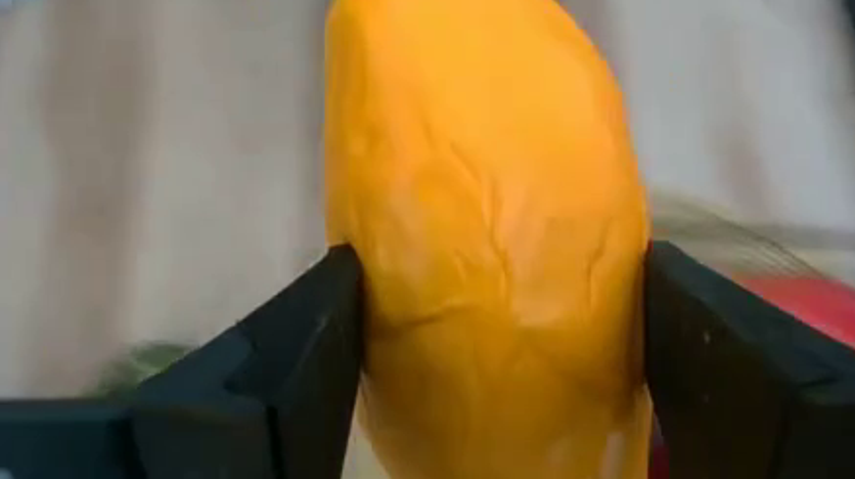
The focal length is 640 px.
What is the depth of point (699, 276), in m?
0.090
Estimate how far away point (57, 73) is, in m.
0.377
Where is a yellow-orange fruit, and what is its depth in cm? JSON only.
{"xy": [488, 202], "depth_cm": 9.3}
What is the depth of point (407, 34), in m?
0.107
